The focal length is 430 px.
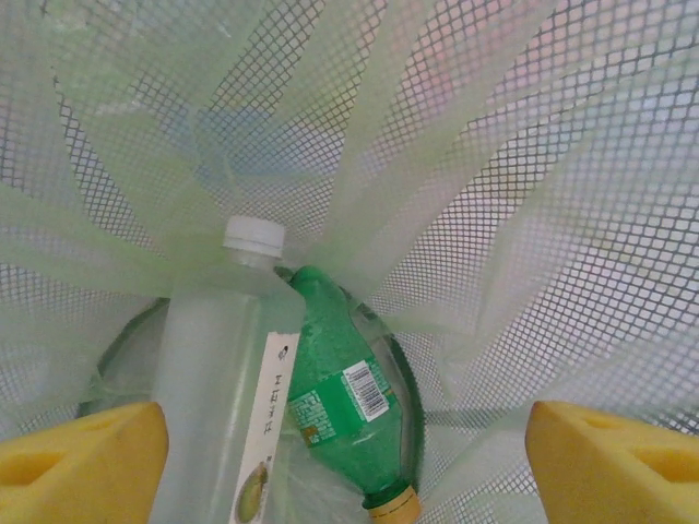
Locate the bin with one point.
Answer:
(470,218)

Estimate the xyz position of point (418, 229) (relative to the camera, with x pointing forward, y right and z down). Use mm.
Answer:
(205, 36, -16)

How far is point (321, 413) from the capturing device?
0.253 metres

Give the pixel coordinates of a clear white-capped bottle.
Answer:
[213, 360]

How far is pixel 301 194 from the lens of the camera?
0.687ft

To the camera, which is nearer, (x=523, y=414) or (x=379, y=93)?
(x=379, y=93)

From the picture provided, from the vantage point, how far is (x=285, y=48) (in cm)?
13.9

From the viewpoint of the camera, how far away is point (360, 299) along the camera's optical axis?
28.0cm

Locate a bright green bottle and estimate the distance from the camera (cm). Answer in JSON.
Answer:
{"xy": [345, 400], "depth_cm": 25.3}

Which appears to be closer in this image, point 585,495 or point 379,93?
point 585,495

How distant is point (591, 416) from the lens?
8.1 cm

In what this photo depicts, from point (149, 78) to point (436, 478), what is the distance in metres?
0.246

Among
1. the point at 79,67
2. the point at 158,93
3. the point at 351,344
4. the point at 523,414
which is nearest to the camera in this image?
the point at 79,67

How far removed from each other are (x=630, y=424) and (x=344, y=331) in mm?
200

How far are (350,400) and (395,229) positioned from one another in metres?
0.108

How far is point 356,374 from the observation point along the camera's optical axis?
0.853ft

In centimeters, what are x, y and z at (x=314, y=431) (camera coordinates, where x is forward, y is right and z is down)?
(25.5, -1.7, 10.0)

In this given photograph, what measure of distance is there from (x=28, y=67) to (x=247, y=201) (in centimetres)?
10.7

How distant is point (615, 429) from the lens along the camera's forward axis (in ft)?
0.245

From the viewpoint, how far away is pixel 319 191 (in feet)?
0.675
